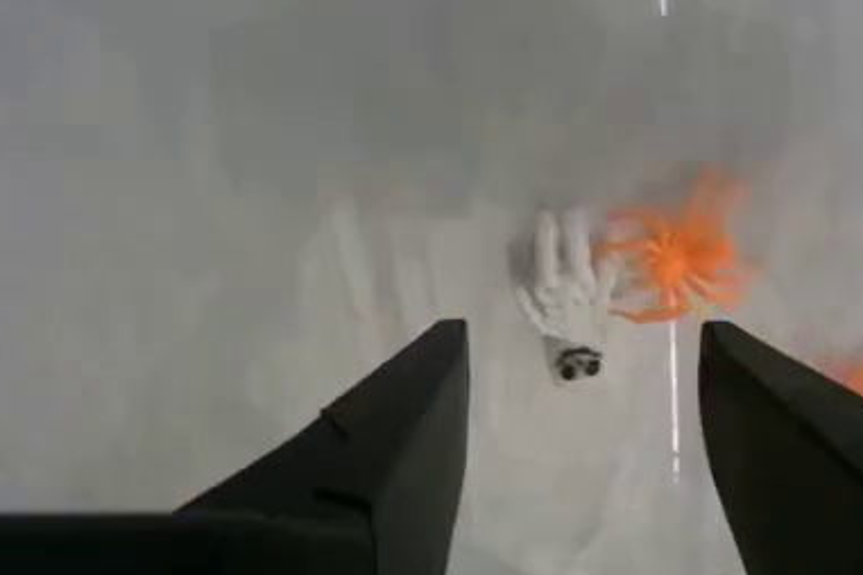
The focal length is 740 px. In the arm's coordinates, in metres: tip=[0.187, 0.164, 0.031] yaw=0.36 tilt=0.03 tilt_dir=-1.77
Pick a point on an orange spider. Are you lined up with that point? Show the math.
Orange spider: pixel (671, 259)
Spot straight below the gripper: (589, 270)
Error right in the picture: about 0.016 m
Error up in the picture: about 0.000 m
Picture right, in the arm's axes = (cos(yaw), sin(yaw)) = (cos(0.36), sin(0.36)) = (0.936, 0.352)
Picture up, in the arm's axes = (-sin(yaw), cos(yaw)) = (-0.352, 0.936)
Move = error right * picture right + error up * picture up = 0.016 * (0.936, 0.352) + 0.000 * (-0.352, 0.936) = (0.015, 0.006) m
Target = tip + move = (0.187, 0.164) + (0.015, 0.006) = (0.202, 0.170) m
Distance to move = sqrt(0.015^2 + 0.006^2) = 0.016 m
Lined up (within 0.02 m)? 0.016 < 0.02, so yes
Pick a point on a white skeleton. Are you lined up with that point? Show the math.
White skeleton: pixel (565, 284)
Spot straight below the gripper: (589, 270)
Error right in the picture: about -0.004 m
Error up in the picture: about -0.003 m
Picture right, in the arm's axes = (cos(yaw), sin(yaw)) = (cos(0.36), sin(0.36)) = (0.936, 0.352)
Picture up, in the arm's axes = (-sin(yaw), cos(yaw)) = (-0.352, 0.936)
Move = error right * picture right + error up * picture up = -0.004 * (0.936, 0.352) + (-0.003) * (-0.352, 0.936) = (-0.003, -0.004) m
Target = tip + move = (0.187, 0.164) + (-0.003, -0.004) = (0.184, 0.160) m
Distance to move = sqrt((-0.003)^2 + (-0.004)^2) = 0.005 m
Lined up (within 0.02 m)? 0.005 < 0.02, so yes
